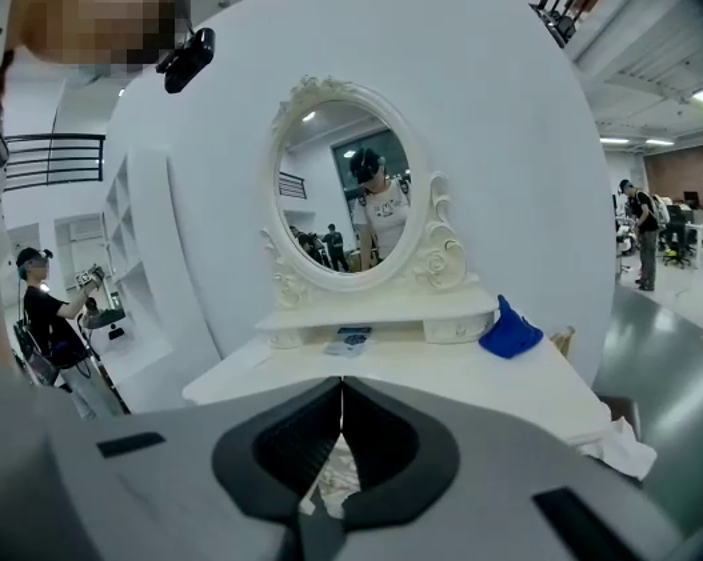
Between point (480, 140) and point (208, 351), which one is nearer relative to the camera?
point (480, 140)

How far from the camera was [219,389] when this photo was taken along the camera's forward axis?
0.47 meters

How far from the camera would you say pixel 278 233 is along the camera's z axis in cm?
67.0

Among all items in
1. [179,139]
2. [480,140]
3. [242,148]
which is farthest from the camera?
[179,139]

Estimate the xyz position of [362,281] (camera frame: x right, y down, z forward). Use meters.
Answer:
(0.033, 0.004, 0.624)

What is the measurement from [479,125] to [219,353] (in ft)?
5.26

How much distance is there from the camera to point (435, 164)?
487 mm

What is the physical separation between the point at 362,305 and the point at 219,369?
52.8 centimetres

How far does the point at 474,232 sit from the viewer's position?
0.51 metres

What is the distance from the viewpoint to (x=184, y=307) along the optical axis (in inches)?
35.97

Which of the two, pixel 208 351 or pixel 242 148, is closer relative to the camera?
pixel 242 148

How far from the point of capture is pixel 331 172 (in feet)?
1.95

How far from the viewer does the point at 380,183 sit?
558 millimetres

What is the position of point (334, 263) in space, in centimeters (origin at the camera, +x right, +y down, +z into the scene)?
(-5.7, -5.8, 66.7)

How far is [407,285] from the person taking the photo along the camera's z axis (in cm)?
58.4

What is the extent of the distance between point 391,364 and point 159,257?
119.9cm

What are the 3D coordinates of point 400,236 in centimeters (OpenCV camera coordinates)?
(14.5, -12.8, 57.7)

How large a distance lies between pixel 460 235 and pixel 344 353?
1.509 feet

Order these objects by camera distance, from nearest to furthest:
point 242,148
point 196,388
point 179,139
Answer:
point 196,388
point 242,148
point 179,139

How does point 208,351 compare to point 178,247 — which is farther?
point 208,351

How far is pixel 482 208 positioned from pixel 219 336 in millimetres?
1356

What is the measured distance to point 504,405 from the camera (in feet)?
0.86

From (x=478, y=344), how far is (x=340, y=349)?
1.192 feet
